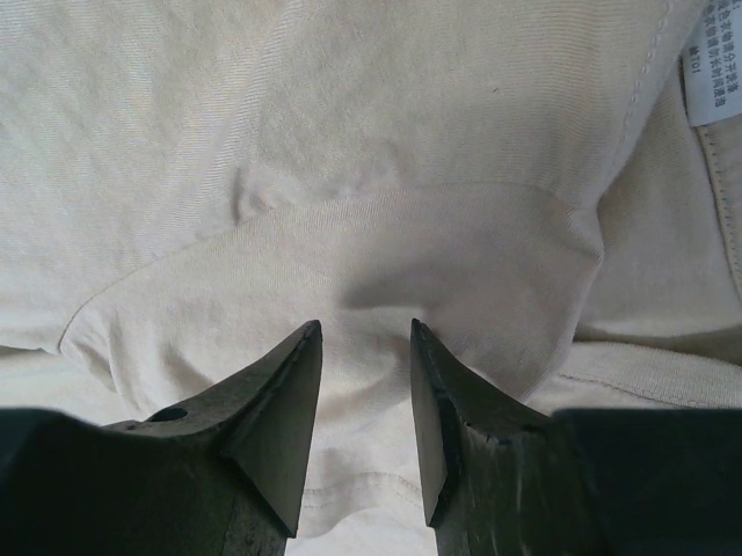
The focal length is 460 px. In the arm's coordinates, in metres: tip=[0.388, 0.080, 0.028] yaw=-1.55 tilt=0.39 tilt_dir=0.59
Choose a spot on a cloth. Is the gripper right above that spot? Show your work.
Cloth: at (233, 173)
Where the gripper would land: (370, 317)
Error right in the image ≈ -0.044 m
Error up in the image ≈ 0.047 m
Image right, in the arm's axes = (cos(yaw), sin(yaw)) = (cos(-1.55), sin(-1.55)) = (0.021, -1.000)
Image up, in the arm's axes = (-sin(yaw), cos(yaw)) = (1.000, 0.021)
Move = error right × image right + error up × image up = -0.044 × (0.021, -1.000) + 0.047 × (1.000, 0.021) = (0.046, 0.045) m
Target = tip + move = (0.388, 0.080) + (0.046, 0.045) = (0.434, 0.125) m
Length of the move = √(0.046² + 0.045²) = 0.064 m
Lined up (within 0.02 m)? 0.064 ≥ 0.02, so no
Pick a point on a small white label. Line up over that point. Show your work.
Small white label: at (712, 51)
Where the gripper would land: (370, 317)
Error right in the image ≈ 0.080 m
Error up in the image ≈ 0.083 m
Image right, in the arm's axes = (cos(yaw), sin(yaw)) = (cos(-1.55), sin(-1.55)) = (0.021, -1.000)
Image up, in the arm's axes = (-sin(yaw), cos(yaw)) = (1.000, 0.021)
Move = error right × image right + error up × image up = 0.080 × (0.021, -1.000) + 0.083 × (1.000, 0.021) = (0.085, -0.078) m
Target = tip + move = (0.388, 0.080) + (0.085, -0.078) = (0.473, 0.002) m
Length of the move = √(0.085² + (-0.078)²) = 0.115 m
Already lined up (within 0.02 m)? 0.115 ≥ 0.02, so no
